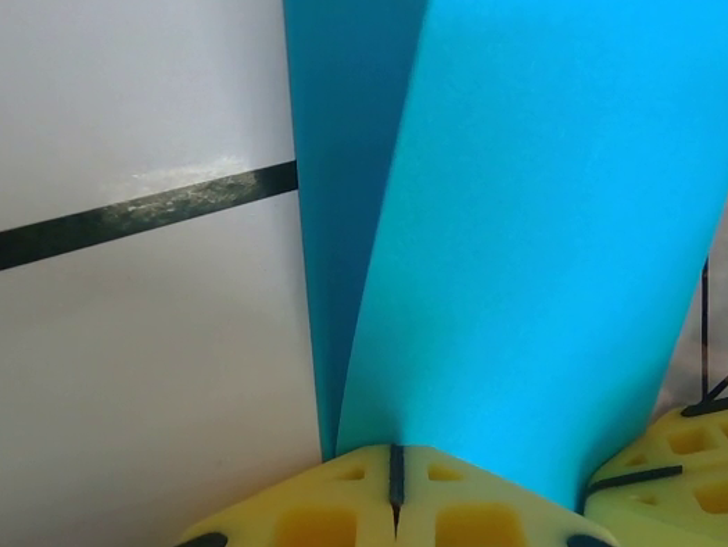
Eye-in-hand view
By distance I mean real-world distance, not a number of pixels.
| direct distance the spot at (542, 318)–the spot at (71, 338) | 8.1 cm. |
| direct distance the spot at (362, 146)–the spot at (459, 251) | 2.4 cm. |
| direct distance the spot at (727, 249)–the spot at (588, 360) | 8.0 cm. |
| lens-to-spot at (542, 318) distance | 10.7 cm. |
| deeper object, the spot at (727, 249) vs the spot at (459, 251) | The spot at (727, 249). |
| camera range to the spot at (588, 360) | 11.9 cm. |
| range to the spot at (549, 382) | 11.4 cm. |
| the spot at (71, 338) distance from lens | 6.5 cm. |
